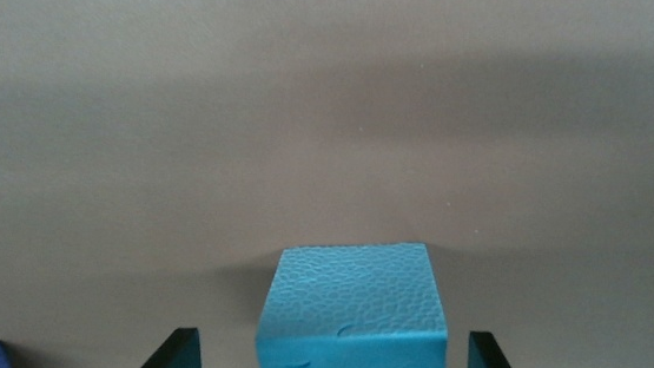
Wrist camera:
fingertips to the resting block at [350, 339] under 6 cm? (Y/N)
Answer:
Y
